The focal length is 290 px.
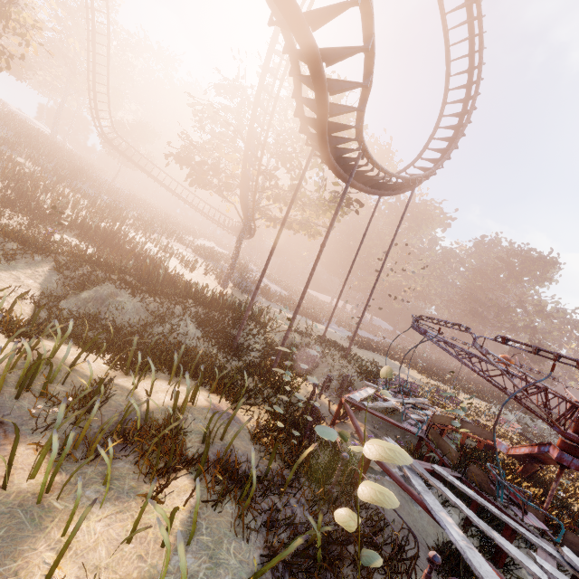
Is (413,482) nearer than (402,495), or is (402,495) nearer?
(413,482)

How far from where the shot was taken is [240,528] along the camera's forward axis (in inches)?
168

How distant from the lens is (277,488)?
5305mm

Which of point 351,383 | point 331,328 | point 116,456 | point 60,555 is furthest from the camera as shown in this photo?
point 331,328

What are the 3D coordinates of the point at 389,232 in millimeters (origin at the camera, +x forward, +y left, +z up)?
(64688, -22337, 12634)

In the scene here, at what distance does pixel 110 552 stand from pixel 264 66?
65.4ft

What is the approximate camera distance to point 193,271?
2473 centimetres

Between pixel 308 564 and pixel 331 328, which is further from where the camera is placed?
pixel 331 328

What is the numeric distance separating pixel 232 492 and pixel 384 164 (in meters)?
73.4

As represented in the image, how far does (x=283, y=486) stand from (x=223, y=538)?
1.57 meters

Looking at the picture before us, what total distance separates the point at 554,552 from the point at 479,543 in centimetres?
171

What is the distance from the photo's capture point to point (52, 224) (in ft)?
50.9

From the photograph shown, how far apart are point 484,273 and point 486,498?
63.4 metres

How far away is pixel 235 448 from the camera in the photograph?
243 inches

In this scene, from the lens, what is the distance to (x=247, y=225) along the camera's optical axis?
84.9 ft

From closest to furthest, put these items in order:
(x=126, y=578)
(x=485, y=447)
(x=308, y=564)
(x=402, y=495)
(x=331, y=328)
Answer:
(x=126, y=578)
(x=308, y=564)
(x=402, y=495)
(x=485, y=447)
(x=331, y=328)

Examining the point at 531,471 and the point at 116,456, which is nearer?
the point at 116,456

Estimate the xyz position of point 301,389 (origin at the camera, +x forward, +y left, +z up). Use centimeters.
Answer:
(1145, -48, -395)

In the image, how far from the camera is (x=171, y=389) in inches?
298

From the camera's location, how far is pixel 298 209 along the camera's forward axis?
27609mm

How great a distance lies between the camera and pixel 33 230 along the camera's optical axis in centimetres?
1398

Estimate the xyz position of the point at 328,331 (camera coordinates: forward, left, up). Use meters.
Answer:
(29.42, -4.00, -4.28)

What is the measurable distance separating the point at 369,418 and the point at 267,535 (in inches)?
352
